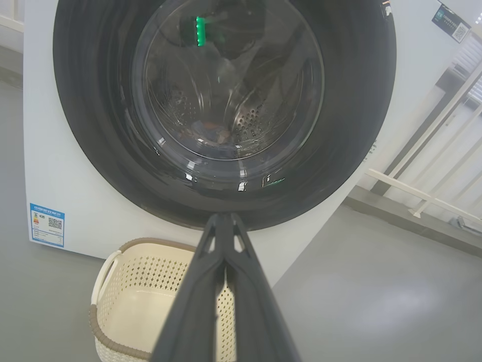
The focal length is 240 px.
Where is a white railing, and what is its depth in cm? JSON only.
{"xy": [434, 197], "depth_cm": 164.8}
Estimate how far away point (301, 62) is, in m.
0.365
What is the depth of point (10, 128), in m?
0.835
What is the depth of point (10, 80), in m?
1.002
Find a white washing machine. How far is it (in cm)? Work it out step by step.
Pixel: (206, 102)
Edges: (24, 142), (385, 142)
Size in the image = 385 - 24 = 361 px
Actual size ≈ 63.6 cm
Depth = focal length · actual size / size in the image = 240 · 63.6 / 361 = 42.3 cm
